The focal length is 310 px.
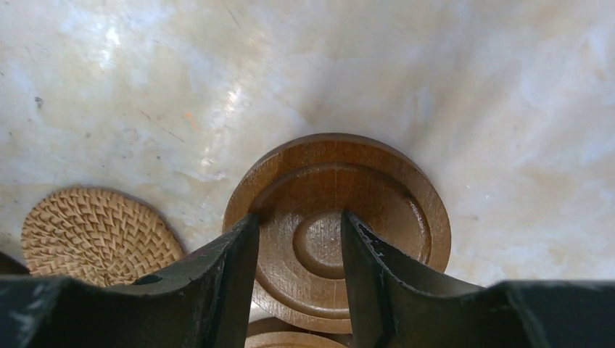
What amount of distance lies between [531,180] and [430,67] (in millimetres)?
71

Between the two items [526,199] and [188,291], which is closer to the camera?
[188,291]

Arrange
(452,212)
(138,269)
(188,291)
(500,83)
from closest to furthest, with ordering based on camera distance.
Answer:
(188,291) < (500,83) < (452,212) < (138,269)

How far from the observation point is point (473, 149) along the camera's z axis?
0.138 metres

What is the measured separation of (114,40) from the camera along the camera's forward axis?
0.134m

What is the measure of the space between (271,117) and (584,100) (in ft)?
0.425

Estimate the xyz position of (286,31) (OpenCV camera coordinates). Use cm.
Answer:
(-0.8, -5.9, 12.6)

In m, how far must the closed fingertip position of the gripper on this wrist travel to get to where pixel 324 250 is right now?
0.022

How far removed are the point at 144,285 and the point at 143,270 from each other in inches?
4.90

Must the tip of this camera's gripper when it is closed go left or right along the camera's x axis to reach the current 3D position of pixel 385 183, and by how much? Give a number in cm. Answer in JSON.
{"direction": "right", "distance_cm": 3.8}

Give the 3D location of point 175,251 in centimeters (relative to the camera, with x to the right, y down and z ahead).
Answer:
(-7.2, 4.1, 16.9)

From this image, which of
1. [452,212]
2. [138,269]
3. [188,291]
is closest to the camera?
[188,291]

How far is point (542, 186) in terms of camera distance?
0.141 metres

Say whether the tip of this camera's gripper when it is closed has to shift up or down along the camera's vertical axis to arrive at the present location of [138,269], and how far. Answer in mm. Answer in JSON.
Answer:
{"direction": "down", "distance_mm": 31}

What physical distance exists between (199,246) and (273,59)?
0.106m

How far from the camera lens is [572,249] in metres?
0.152

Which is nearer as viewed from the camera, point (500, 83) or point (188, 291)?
point (188, 291)

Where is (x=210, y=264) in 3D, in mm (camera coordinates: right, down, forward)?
(-26, 24, 85)

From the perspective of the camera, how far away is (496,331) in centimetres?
3.6

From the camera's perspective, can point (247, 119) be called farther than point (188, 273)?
Yes

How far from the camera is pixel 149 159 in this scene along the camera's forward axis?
0.503ft

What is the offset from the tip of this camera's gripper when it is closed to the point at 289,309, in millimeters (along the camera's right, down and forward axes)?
(-6, 52, 21)

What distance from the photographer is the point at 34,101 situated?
0.147 m

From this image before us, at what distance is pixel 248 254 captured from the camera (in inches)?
4.63

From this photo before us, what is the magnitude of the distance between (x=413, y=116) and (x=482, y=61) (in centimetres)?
3.3

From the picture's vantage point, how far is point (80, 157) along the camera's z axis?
6.16 inches

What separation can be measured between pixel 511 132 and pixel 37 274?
26.4 centimetres
